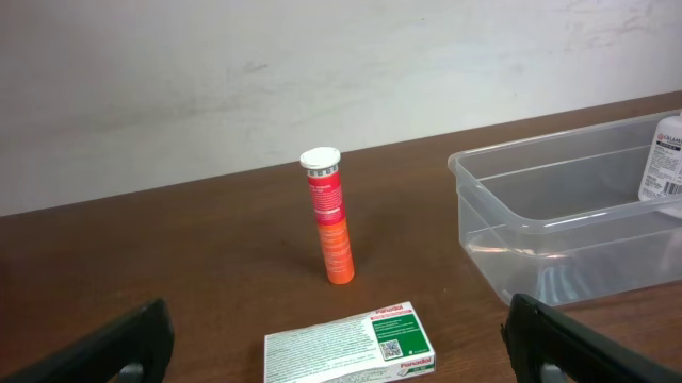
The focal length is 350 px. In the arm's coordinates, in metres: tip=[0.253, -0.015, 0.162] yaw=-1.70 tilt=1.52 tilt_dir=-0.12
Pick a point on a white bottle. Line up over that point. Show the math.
White bottle: at (662, 180)
Where the gripper would land: below the image
Error right in the image ≈ 0.319 m
Error up in the image ≈ 0.254 m
Image right, in the arm's axes = (cos(yaw), sin(yaw)) = (cos(-1.70), sin(-1.70)) = (-0.129, -0.992)
Image up, in the arm's axes = (-sin(yaw), cos(yaw)) = (0.992, -0.129)
Move = error right × image right + error up × image up = 0.319 × (-0.129, -0.992) + 0.254 × (0.992, -0.129) = (0.211, -0.349) m
New position = tip + move = (0.253, -0.015) + (0.211, -0.349) = (0.464, -0.364) m
Distance to move = √(0.211² + (-0.349)²) = 0.408 m
Lined up already (within 0.02 m)? 0.408 ≥ 0.02, so no
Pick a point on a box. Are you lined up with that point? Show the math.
Box: at (567, 243)
Where the gripper would land: below the image
Error right in the image ≈ 0.148 m
Error up in the image ≈ 0.128 m
Image right, in the arm's axes = (cos(yaw), sin(yaw)) = (cos(-1.70), sin(-1.70)) = (-0.129, -0.992)
Image up, in the arm's axes = (-sin(yaw), cos(yaw)) = (0.992, -0.129)
Move = error right × image right + error up × image up = 0.148 × (-0.129, -0.992) + 0.128 × (0.992, -0.129) = (0.108, -0.163) m
New position = tip + move = (0.253, -0.015) + (0.108, -0.163) = (0.361, -0.178) m
Distance to move = √(0.108² + (-0.163)²) = 0.196 m
Lined up (within 0.02 m)? 0.196 ≥ 0.02, so no
